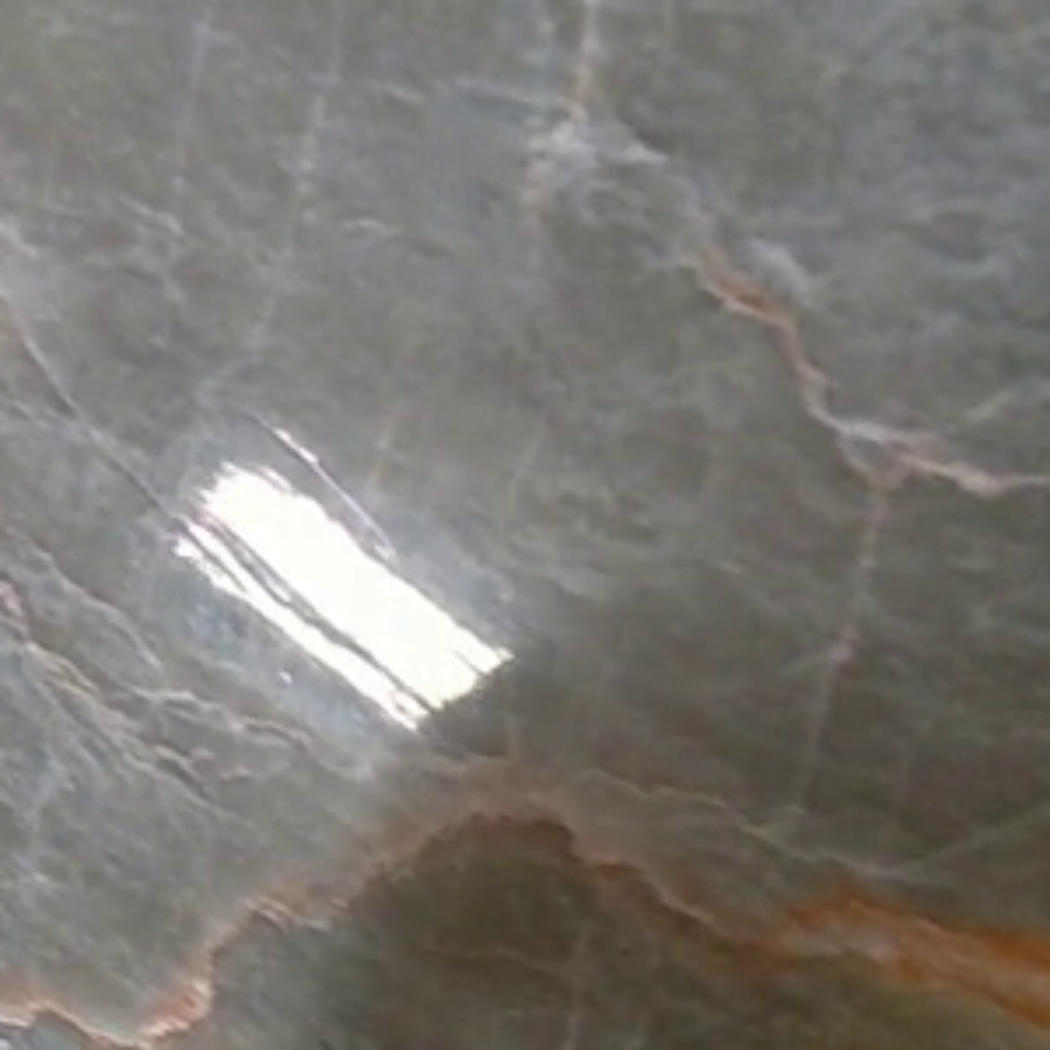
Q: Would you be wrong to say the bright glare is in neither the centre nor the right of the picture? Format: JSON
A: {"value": "no"}
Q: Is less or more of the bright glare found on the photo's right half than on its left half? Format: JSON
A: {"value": "less"}
